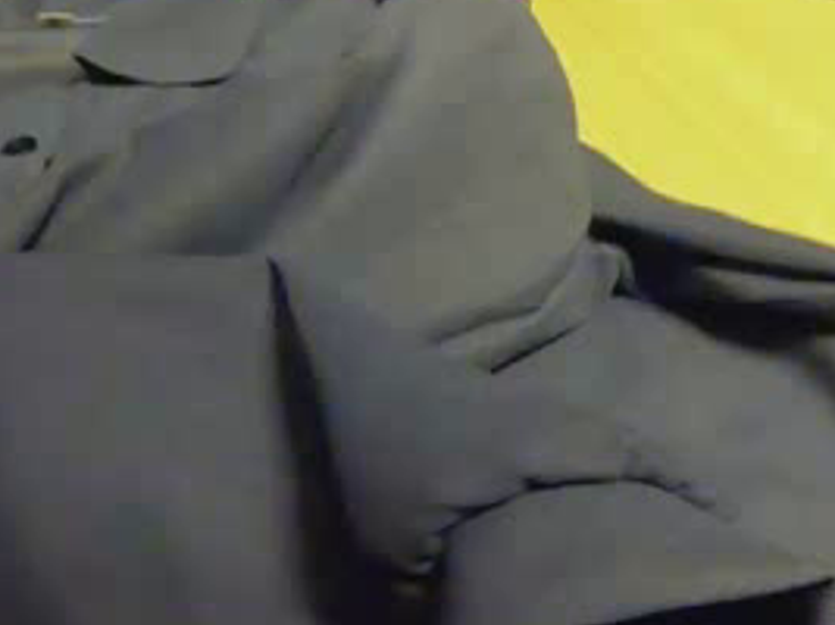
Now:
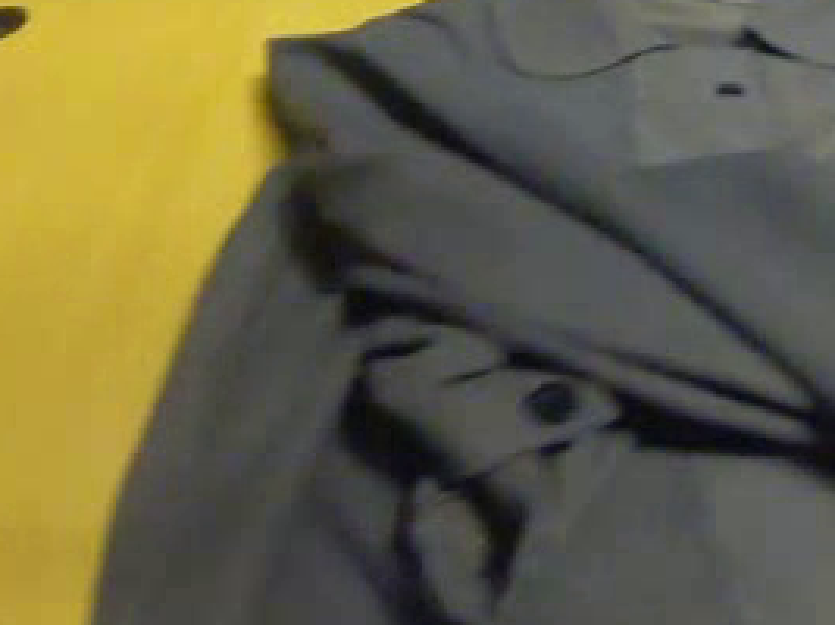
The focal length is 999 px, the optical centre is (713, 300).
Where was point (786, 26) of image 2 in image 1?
[131, 43]
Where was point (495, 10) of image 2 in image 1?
out of view
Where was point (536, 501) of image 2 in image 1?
out of view
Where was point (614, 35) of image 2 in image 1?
out of view
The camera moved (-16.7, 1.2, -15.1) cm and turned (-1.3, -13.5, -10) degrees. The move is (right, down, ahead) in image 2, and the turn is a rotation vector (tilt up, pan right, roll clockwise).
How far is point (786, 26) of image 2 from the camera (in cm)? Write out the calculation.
Same point in image 1: (131, 43)
Lens distortion: too large to triangulate
Estimated depth ~ 54.9 cm
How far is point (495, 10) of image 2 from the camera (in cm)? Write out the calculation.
Same point in image 1: out of view, so can't triangulate
Estimated depth ~ 51.4 cm
